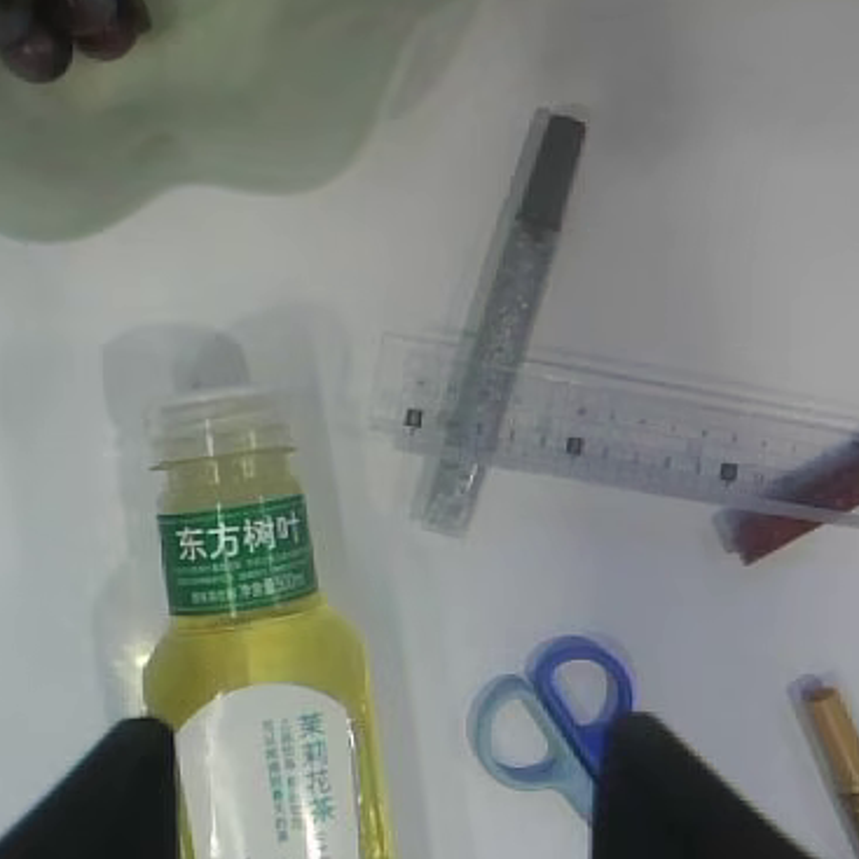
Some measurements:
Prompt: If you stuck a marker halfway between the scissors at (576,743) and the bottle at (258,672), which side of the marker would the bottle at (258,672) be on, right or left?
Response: left

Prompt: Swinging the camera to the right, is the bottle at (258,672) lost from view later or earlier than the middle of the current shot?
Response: earlier

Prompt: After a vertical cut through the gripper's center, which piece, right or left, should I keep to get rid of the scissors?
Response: left

